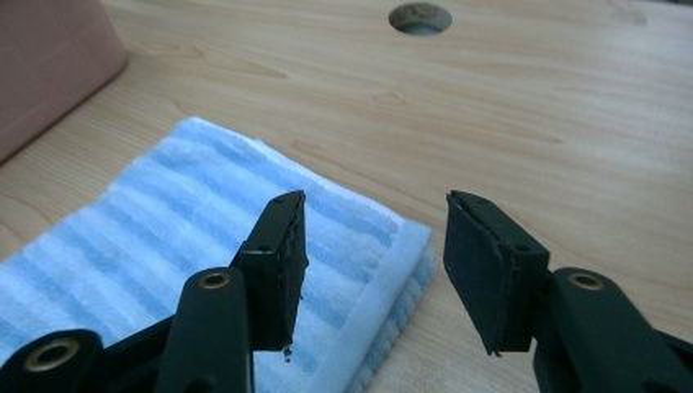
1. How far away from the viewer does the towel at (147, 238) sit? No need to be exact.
0.15 m
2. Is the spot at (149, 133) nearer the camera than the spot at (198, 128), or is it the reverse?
the spot at (198, 128)
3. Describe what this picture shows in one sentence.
A black two-fingered gripper is held open over a folded blue striped towel on a light wood-grain table, with part of a pinkish object in the upper left corner.
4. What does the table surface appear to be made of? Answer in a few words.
Wood or wood-effect laminate
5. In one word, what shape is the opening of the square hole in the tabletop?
Round
